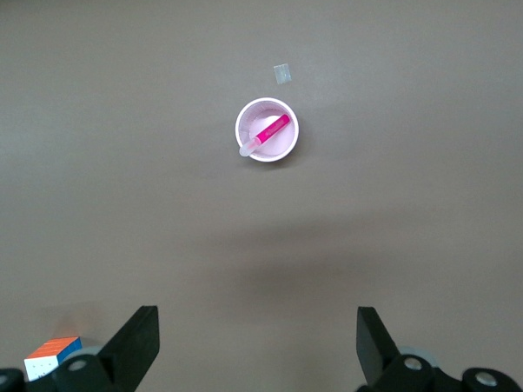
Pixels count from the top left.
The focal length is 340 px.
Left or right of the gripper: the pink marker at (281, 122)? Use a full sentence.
Compared with the jaws, the pink marker at (281, 122) is off to the right.
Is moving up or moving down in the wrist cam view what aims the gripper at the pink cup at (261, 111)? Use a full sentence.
In the camera picture, the vertical way to aim at the pink cup at (261, 111) is up.
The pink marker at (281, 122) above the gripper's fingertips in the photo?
Yes.
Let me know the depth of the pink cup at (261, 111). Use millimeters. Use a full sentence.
The pink cup at (261, 111) has a depth from the camera of 521 mm.
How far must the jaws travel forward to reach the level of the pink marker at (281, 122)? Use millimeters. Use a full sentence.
The forward offset of the pink marker at (281, 122) from the gripper's fingertips along the gripper's axis is 369 mm.
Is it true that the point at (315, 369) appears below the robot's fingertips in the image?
Yes.
